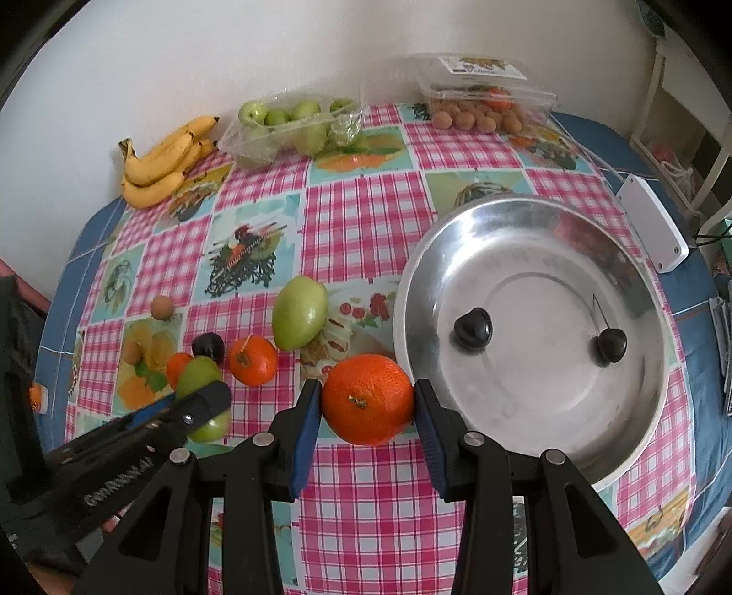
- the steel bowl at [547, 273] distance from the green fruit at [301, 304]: 20 cm
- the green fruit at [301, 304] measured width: 4 cm
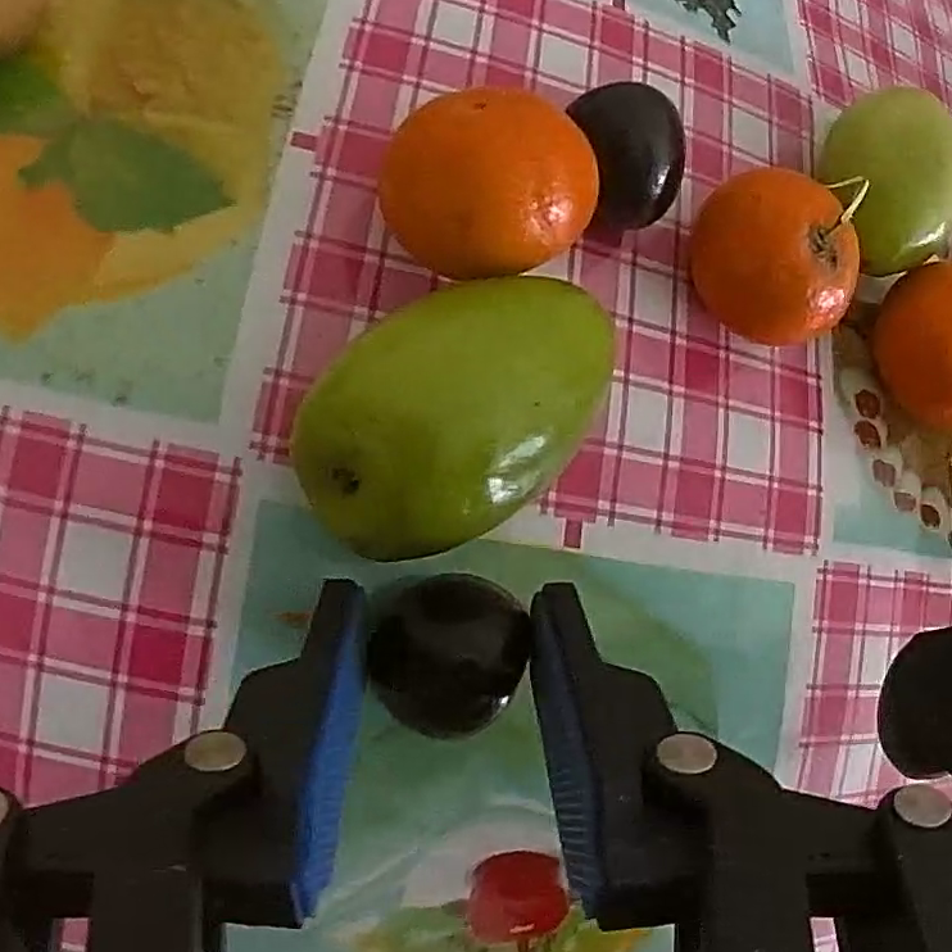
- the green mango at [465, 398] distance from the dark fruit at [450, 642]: 4 cm
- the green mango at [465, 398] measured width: 3 cm
